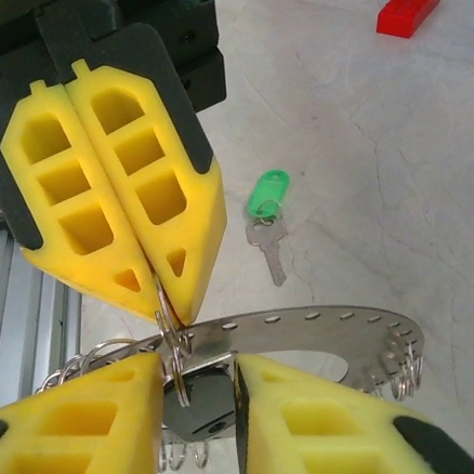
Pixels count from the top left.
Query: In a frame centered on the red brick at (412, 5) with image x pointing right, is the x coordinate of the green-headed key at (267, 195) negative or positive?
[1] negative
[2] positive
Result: 1
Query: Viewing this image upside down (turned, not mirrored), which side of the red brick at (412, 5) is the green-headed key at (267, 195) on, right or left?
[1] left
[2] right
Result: 2
